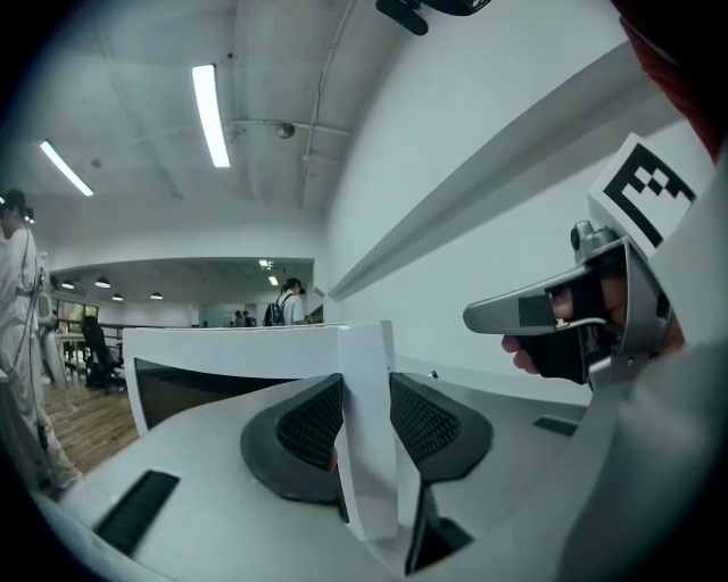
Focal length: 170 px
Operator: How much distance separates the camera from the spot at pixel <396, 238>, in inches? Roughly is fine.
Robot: 40
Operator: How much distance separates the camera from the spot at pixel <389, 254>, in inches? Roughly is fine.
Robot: 48
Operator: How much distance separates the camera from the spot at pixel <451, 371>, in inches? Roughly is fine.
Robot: 28
